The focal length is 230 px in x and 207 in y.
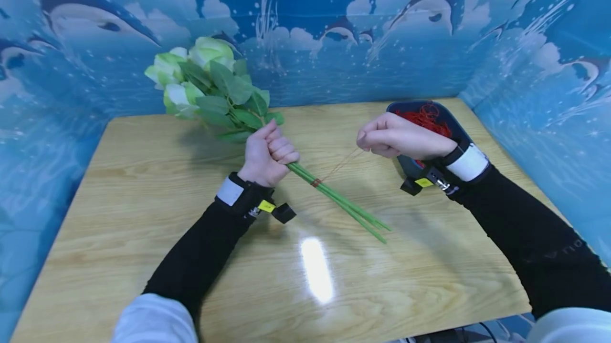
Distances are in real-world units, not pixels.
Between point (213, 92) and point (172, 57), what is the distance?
0.085 metres

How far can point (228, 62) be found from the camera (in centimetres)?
36.7

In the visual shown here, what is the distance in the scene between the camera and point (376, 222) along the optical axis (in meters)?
0.331

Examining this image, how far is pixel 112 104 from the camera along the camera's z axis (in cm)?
54.5

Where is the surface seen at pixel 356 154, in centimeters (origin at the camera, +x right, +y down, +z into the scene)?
(12.4, -4.8, 56.4)

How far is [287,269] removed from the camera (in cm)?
39.4

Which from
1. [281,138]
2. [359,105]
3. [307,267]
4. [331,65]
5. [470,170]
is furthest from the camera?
[359,105]

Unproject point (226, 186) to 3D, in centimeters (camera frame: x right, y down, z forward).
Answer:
(-11.2, 2.3, 31.8)

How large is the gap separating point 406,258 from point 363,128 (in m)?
0.279

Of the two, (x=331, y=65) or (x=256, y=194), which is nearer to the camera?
(x=256, y=194)

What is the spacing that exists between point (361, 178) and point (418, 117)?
0.246 m

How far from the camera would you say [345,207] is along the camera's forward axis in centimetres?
33.2

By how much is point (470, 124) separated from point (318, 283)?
64.0cm

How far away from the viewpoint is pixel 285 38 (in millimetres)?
439

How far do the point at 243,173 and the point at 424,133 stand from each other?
0.815ft

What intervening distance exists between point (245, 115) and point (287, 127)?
251 millimetres

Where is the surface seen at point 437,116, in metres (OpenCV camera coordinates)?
(0.342, -0.159, 0.591)

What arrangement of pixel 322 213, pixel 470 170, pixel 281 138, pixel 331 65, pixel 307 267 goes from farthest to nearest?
pixel 331 65, pixel 322 213, pixel 307 267, pixel 281 138, pixel 470 170

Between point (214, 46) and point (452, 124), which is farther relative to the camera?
point (452, 124)

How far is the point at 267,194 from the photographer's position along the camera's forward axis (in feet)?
1.126

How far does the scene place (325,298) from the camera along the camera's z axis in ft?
1.219

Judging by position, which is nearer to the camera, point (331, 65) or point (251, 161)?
point (251, 161)

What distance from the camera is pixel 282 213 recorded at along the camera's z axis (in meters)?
0.327
